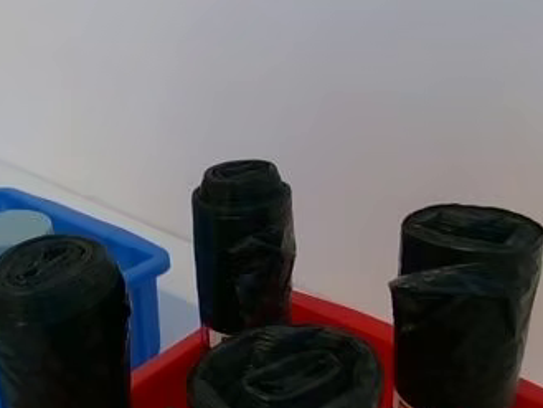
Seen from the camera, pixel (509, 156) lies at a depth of 14 in.
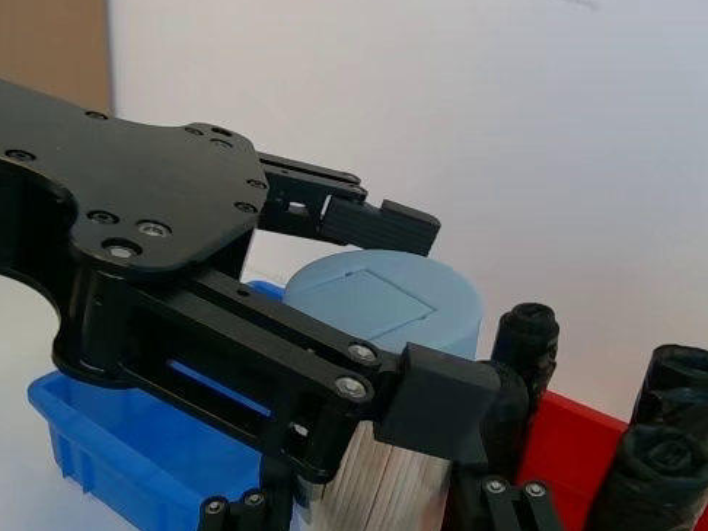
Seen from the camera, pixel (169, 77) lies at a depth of 28 in.
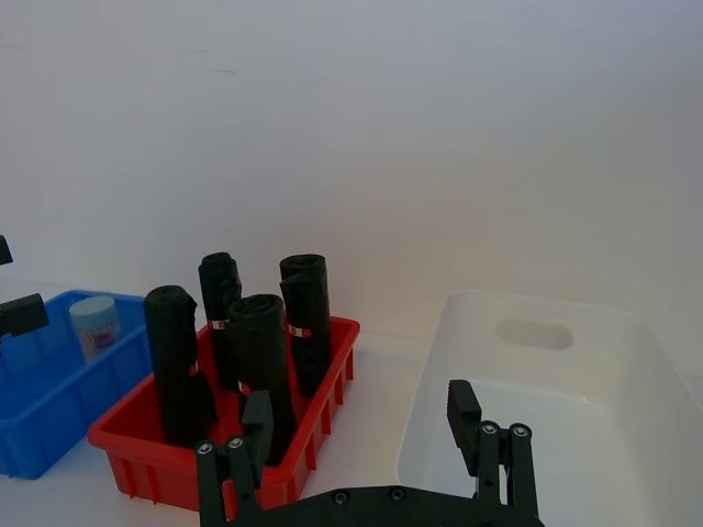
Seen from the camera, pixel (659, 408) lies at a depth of 14 in.
